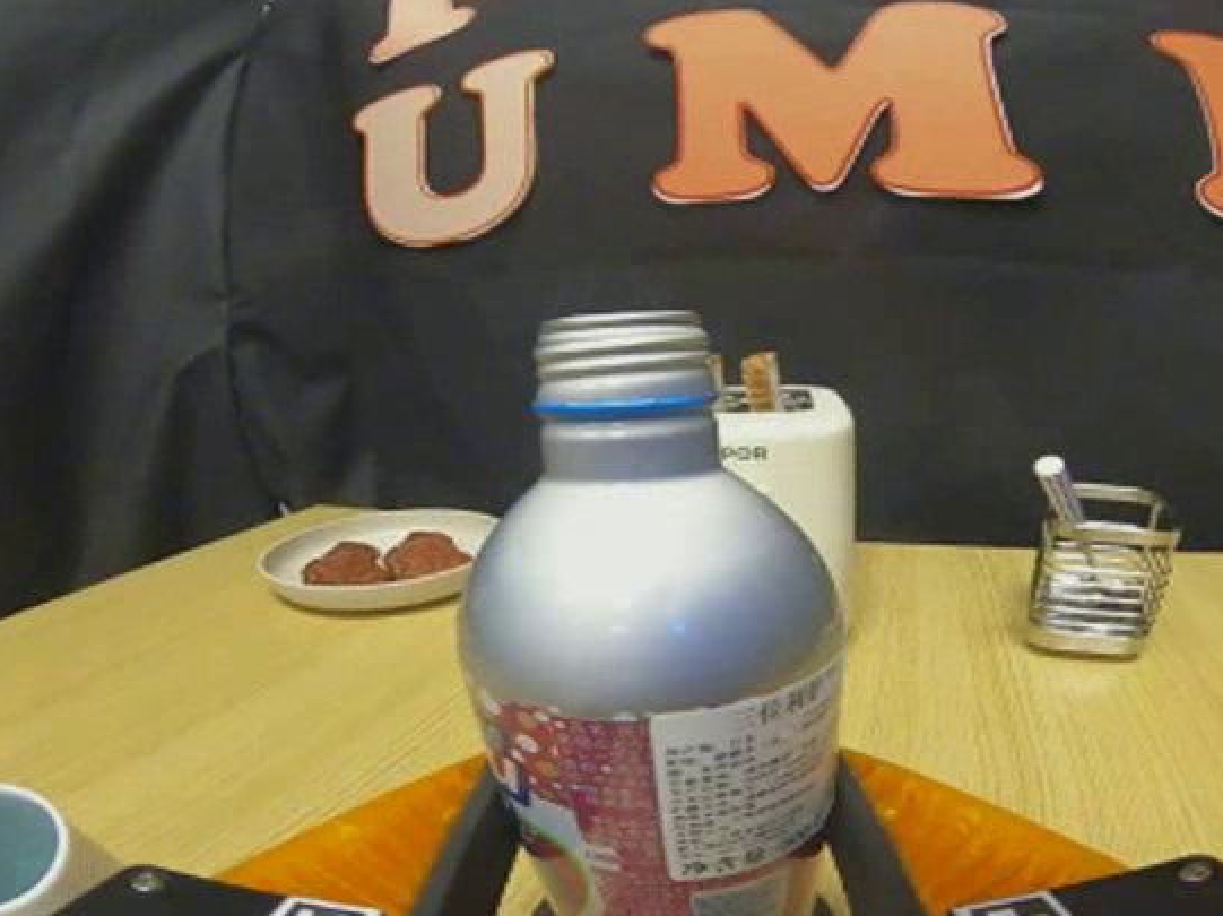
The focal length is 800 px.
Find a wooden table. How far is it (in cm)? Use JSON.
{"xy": [1219, 754], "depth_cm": 22.9}
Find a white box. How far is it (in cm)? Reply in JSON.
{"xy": [801, 471], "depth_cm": 33.1}
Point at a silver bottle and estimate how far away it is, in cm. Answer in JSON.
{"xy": [654, 618], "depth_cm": 9.7}
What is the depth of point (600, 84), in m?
0.576
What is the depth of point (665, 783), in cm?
10.3
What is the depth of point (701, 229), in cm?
60.1
